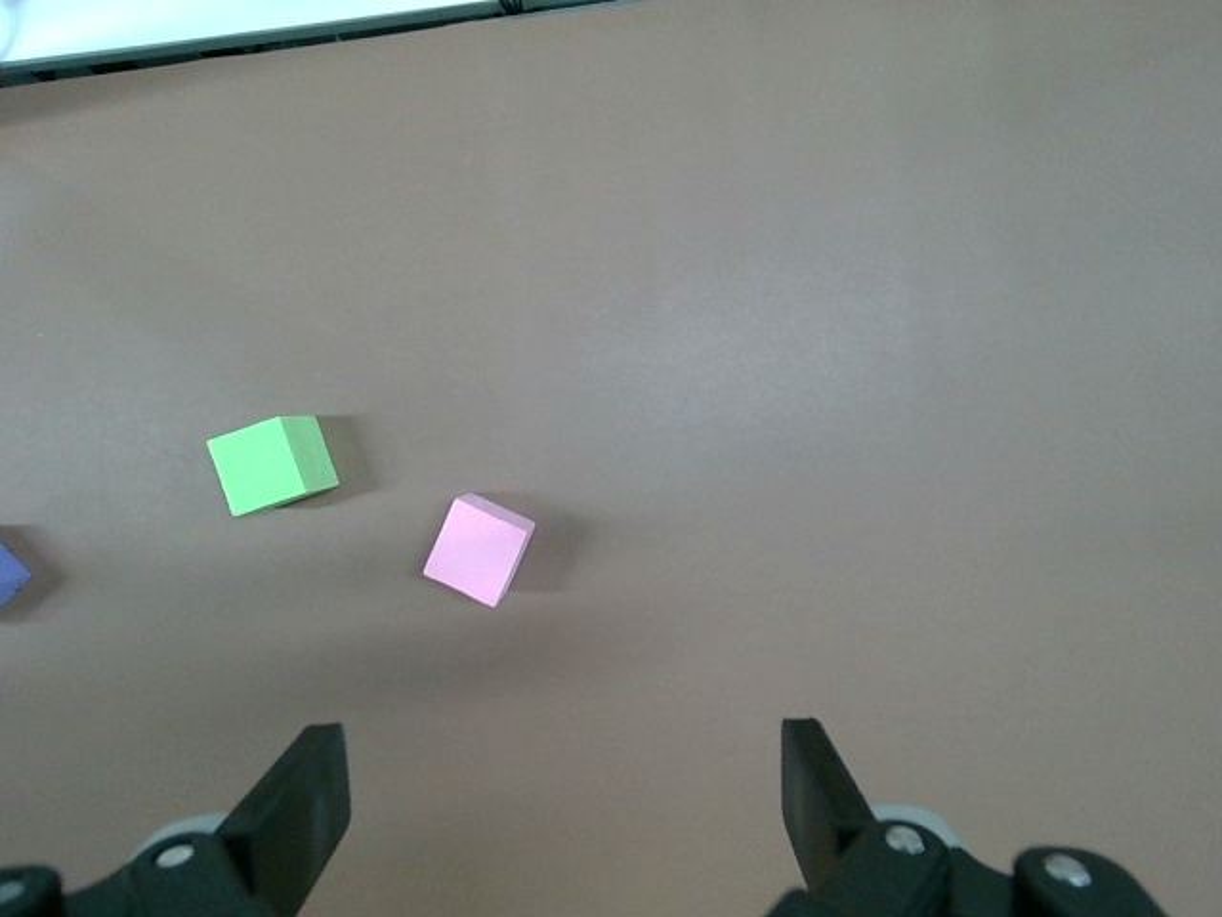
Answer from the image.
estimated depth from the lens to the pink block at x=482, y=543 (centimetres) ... 53.6
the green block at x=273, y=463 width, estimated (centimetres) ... 7.9
